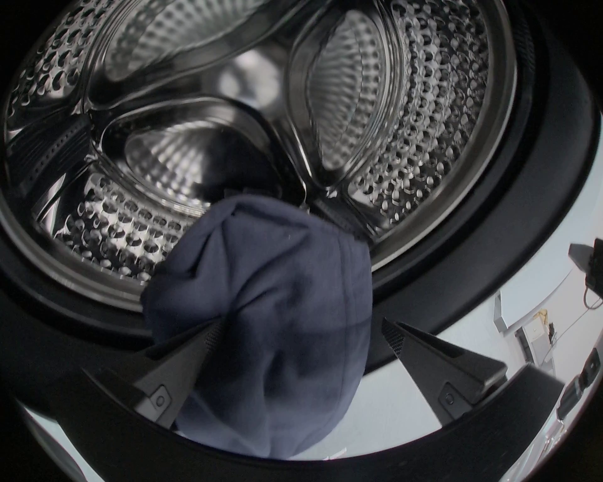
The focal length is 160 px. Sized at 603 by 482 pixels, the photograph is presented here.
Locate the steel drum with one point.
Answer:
[187,157]

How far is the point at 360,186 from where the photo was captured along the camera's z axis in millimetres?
302

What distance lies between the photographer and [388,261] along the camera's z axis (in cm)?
13.2

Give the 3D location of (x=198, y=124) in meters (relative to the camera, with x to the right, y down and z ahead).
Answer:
(-0.142, -0.161, 0.171)

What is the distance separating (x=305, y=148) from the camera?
9.56 inches

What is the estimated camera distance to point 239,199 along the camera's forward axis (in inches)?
3.91

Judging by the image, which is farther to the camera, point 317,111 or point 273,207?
point 317,111

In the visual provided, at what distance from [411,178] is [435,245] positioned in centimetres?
16.5

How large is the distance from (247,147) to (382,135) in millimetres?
250

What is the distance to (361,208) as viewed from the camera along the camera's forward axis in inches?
11.39

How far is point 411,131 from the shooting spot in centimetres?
20.9

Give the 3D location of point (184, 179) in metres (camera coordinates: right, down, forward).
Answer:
(-0.200, -0.106, 0.232)

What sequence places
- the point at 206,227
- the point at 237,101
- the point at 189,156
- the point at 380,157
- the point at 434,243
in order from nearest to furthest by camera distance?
the point at 206,227
the point at 434,243
the point at 237,101
the point at 189,156
the point at 380,157

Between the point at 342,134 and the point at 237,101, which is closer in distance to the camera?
the point at 237,101

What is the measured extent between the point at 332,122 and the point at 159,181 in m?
0.307

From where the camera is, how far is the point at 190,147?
19.5 centimetres

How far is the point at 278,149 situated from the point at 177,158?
0.534 feet

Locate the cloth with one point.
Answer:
(282, 314)

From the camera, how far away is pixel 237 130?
0.194 m
